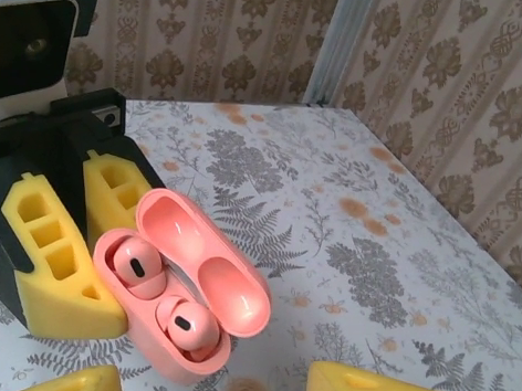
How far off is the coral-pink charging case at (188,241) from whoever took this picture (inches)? 6.0
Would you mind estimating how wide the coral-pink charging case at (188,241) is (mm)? 55
